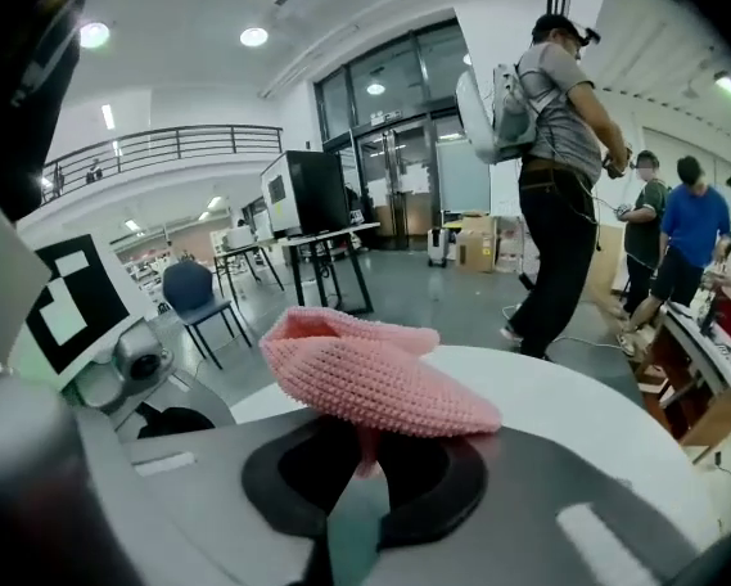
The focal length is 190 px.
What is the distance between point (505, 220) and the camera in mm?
2152

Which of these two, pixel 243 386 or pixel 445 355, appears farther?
pixel 243 386

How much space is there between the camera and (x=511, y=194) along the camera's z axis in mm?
2237

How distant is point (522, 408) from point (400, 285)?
2153mm

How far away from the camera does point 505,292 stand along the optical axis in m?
1.741

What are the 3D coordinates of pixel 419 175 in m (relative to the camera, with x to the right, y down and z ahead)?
(0.977, -2.166, 3.193)

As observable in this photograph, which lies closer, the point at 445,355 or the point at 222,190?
the point at 445,355

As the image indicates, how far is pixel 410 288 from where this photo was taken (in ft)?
7.084

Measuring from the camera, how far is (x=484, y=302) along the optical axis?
64.05 inches

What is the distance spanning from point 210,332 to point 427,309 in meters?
2.330

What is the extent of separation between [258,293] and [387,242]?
270.5 centimetres

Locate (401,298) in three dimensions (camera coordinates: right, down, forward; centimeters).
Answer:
(36.7, 5.9, 195.2)

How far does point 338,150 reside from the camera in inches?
151.09

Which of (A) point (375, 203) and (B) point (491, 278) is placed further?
(A) point (375, 203)

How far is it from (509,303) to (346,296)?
1652 millimetres

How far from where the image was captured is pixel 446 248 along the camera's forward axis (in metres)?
2.745

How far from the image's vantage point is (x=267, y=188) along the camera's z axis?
3.534ft
